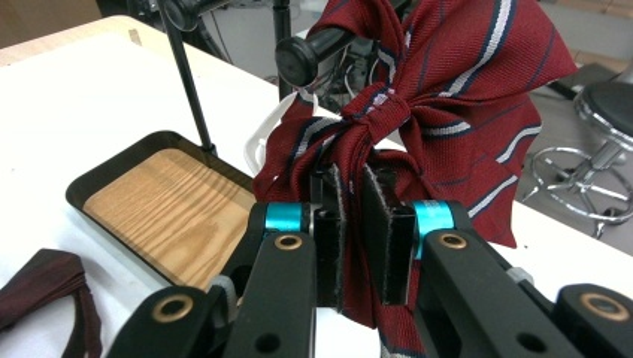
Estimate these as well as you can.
Which one is less deep in the scene, the surface at x=614, y=185 or the surface at x=257, y=48?
Options: the surface at x=257, y=48 | the surface at x=614, y=185
the surface at x=614, y=185
Quick one: depth of the surface at x=287, y=264?
Options: 13.0 cm | 6.0 cm
6.0 cm
Camera distance of the surface at x=51, y=134?
Options: 5.7 cm | 32.2 cm | 10.2 cm | 18.1 cm
32.2 cm
the depth at the surface at x=432, y=96?
Options: 6.2 cm | 8.8 cm
8.8 cm
Estimate the camera's range to the surface at x=544, y=142.
Options: 71.2 cm | 545.7 cm | 276.7 cm | 140.4 cm
140.4 cm
Can you estimate how far the surface at x=287, y=264 is from the surface at x=257, y=48?
Options: 760.6 cm | 306.1 cm | 482.5 cm | 194.2 cm
194.2 cm
